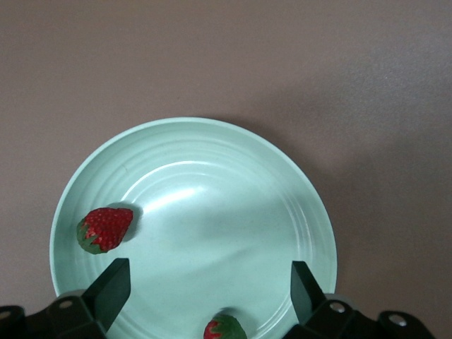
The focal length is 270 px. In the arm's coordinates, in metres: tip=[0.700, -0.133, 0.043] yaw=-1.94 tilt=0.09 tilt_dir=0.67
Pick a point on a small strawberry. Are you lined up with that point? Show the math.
Small strawberry: pixel (223, 326)
Going straight down, the gripper lands at: (218, 252)
Error right in the image ≈ 0.003 m
Error up in the image ≈ -0.050 m
Image right, in the arm's axes = (cos(yaw), sin(yaw)) = (cos(-1.94), sin(-1.94)) = (-0.361, -0.933)
Image up, in the arm's axes = (-sin(yaw), cos(yaw)) = (0.933, -0.361)
Move = error right × image right + error up × image up = 0.003 × (-0.361, -0.933) + (-0.050) × (0.933, -0.361) = (-0.048, 0.015) m
New position = tip + move = (0.700, -0.133) + (-0.048, 0.015) = (0.652, -0.118) m
Length of the move = √((-0.048)² + 0.015²) = 0.050 m
Lined up (within 0.02 m)? 0.050 ≥ 0.02, so no
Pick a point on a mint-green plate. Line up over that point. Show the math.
Mint-green plate: pixel (227, 208)
Going straight down, the gripper lands at: (218, 252)
Error right in the image ≈ 0.006 m
Error up in the image ≈ 0.034 m
Image right, in the arm's axes = (cos(yaw), sin(yaw)) = (cos(-1.94), sin(-1.94)) = (-0.361, -0.933)
Image up, in the arm's axes = (-sin(yaw), cos(yaw)) = (0.933, -0.361)
Move = error right × image right + error up × image up = 0.006 × (-0.361, -0.933) + 0.034 × (0.933, -0.361) = (0.030, -0.018) m
New position = tip + move = (0.700, -0.133) + (0.030, -0.018) = (0.730, -0.151) m
Length of the move = √(0.030² + (-0.018)²) = 0.035 m
Already lined up (within 0.02 m)? 0.035 ≥ 0.02, so no
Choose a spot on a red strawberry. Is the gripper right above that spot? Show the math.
Red strawberry: pixel (101, 231)
Going straight down, the gripper lands at: (218, 252)
Error right in the image ≈ -0.077 m
Error up in the image ≈ 0.023 m
Image right, in the arm's axes = (cos(yaw), sin(yaw)) = (cos(-1.94), sin(-1.94)) = (-0.361, -0.933)
Image up, in the arm's axes = (-sin(yaw), cos(yaw)) = (0.933, -0.361)
Move = error right × image right + error up × image up = -0.077 × (-0.361, -0.933) + 0.023 × (0.933, -0.361) = (0.049, 0.064) m
New position = tip + move = (0.700, -0.133) + (0.049, 0.064) = (0.749, -0.069) m
Length of the move = √(0.049² + 0.064²) = 0.081 m
Lined up (within 0.02 m)? 0.081 ≥ 0.02, so no
